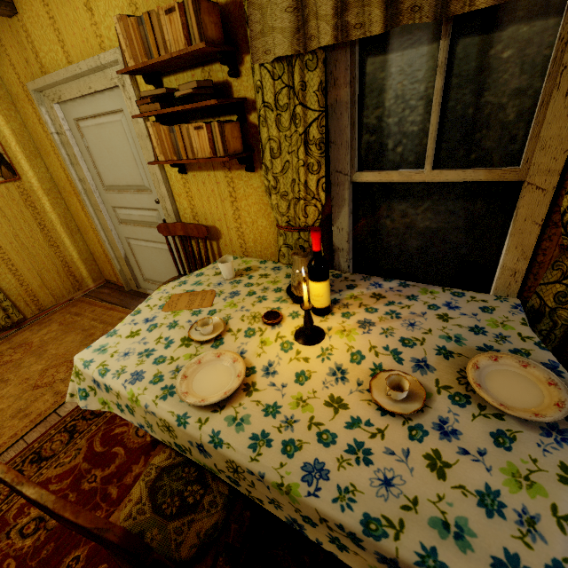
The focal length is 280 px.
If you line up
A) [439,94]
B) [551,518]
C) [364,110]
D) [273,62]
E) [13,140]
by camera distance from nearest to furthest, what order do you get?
[551,518]
[439,94]
[273,62]
[364,110]
[13,140]

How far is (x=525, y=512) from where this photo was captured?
73 cm

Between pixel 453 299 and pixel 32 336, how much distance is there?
4141 millimetres

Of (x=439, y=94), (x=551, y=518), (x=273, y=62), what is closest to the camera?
(x=551, y=518)

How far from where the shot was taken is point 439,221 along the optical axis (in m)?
1.64

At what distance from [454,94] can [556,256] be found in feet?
3.06

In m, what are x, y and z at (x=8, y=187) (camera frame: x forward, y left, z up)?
(3.13, 3.04, 1.06)

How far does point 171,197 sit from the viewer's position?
2547 millimetres

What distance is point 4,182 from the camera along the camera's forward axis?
10.1ft

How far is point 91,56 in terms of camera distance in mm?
2215

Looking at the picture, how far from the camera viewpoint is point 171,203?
8.39 ft

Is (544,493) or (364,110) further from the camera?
(364,110)

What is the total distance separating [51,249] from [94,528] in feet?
13.1

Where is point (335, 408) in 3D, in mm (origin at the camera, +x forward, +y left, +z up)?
(1047, -188, -460)

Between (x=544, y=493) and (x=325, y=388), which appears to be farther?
(x=325, y=388)

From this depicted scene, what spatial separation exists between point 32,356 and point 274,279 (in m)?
2.81

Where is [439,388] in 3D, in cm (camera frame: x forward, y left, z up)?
(107, -58, -39)

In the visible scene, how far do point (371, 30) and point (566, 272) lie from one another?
136 cm

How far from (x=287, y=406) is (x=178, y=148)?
70.5 inches

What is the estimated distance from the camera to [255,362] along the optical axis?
1.29 m

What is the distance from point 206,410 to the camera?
1.11 m

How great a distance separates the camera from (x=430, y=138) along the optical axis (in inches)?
56.6

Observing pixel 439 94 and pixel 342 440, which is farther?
pixel 439 94
